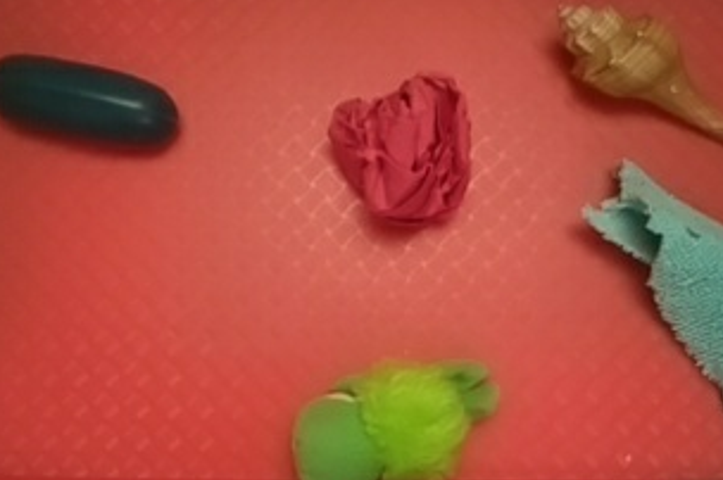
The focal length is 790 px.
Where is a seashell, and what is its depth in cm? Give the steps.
Pixel: (643, 70)
Edge pixels: (642, 101), (670, 33)
Size in the image = √((670 − 642)² + (101 − 33)²) = 74 px
True size ≈ 2.6 cm
Distance = focal length × true size ÷ size in the image = 790 × 2.6 ÷ 74 = 27.8 cm
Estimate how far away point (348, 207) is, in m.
0.291
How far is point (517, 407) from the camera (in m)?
0.286
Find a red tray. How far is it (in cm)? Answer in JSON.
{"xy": [136, 371], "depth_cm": 28.5}
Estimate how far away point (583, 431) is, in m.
0.286
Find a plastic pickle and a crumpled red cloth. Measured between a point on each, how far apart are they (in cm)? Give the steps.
Plastic pickle: pixel (82, 105), depth ≈ 27.5 cm
Crumpled red cloth: pixel (403, 150), depth ≈ 27.4 cm
Gap in the image plane ≈ 11.5 cm
Depth gap = 27.5 − 27.4 = 0.1 cm
Distance = √(gap in the image plane² + depth gap²) = √(11.5² + 0.1²) = 11.5 cm
